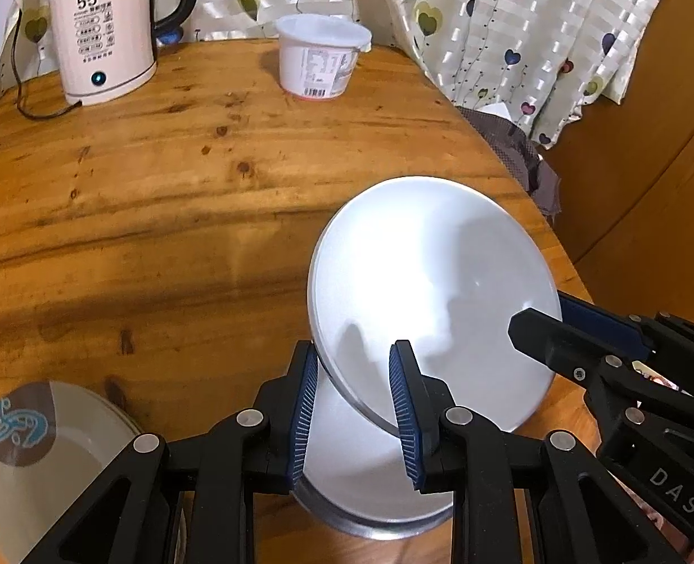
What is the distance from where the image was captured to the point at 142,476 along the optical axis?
5.6 cm

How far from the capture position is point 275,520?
0.544 feet

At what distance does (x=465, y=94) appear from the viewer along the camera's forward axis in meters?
0.779

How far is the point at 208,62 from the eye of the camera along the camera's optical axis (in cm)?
39.7

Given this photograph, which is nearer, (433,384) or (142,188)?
(433,384)

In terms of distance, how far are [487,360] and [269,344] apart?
13.7 cm

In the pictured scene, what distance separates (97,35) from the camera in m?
0.239

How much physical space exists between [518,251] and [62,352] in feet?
0.953

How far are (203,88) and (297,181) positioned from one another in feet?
0.693

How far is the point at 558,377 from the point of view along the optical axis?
25.4 cm

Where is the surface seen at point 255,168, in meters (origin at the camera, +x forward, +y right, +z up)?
(0.300, -0.086, 0.104)

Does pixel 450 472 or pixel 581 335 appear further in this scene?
pixel 581 335

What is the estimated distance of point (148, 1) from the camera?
0.267 metres

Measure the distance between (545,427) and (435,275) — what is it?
0.178m

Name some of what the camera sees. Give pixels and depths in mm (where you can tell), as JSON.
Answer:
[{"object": "steel bowl", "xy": [379, 493]}, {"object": "wooden bench", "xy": [127, 224], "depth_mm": 241}, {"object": "white plate", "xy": [430, 280], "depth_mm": 170}]

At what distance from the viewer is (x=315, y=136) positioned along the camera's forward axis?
0.341 m

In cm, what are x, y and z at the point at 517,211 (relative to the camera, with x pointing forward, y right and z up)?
(35.3, 19.4, 7.9)
